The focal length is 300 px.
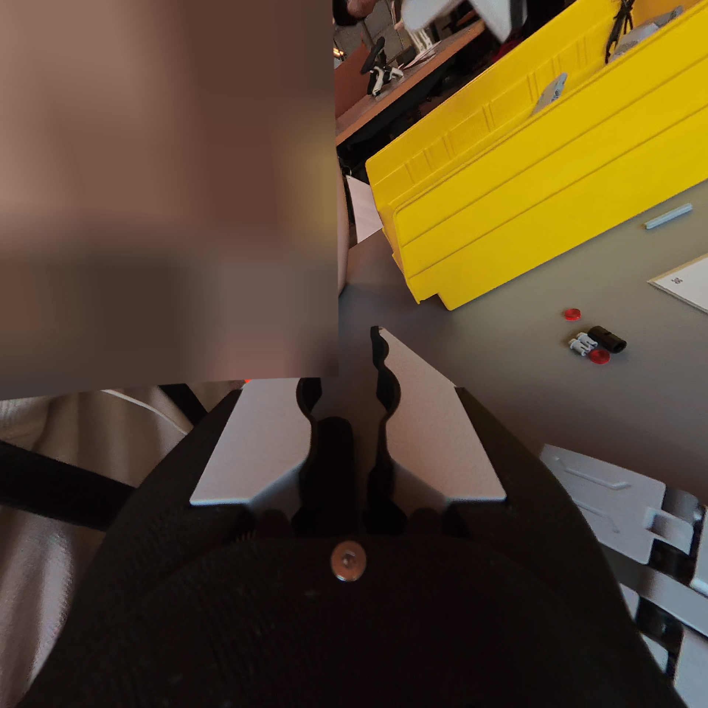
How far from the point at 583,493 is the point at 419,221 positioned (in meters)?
0.165

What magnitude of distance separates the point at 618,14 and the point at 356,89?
2376mm

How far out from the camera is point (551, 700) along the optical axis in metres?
0.037

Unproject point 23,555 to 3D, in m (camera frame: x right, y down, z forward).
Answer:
(-0.164, 0.100, 0.147)

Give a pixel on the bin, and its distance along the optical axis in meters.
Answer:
(517,214), 0.196 meters

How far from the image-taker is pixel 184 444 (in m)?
0.076

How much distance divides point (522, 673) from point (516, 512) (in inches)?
1.04

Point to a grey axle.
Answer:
(668,216)

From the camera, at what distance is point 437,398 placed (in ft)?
0.296

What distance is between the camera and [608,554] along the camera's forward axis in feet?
0.283

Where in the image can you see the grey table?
(498, 383)

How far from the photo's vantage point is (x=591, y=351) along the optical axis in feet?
0.538

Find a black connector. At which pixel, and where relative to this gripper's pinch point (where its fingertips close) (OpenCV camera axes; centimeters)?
(607,339), offset (13.5, 0.6, 0.3)

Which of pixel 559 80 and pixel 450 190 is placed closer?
pixel 450 190

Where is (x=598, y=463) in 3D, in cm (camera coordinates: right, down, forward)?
(8.1, 3.6, 9.8)

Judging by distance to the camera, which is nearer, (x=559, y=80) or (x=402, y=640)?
(x=402, y=640)

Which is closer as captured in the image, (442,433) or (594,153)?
(442,433)

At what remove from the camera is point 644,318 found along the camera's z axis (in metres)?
0.161

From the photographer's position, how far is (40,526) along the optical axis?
0.155m

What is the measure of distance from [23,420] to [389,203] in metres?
0.378

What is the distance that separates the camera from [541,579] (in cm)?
5.1
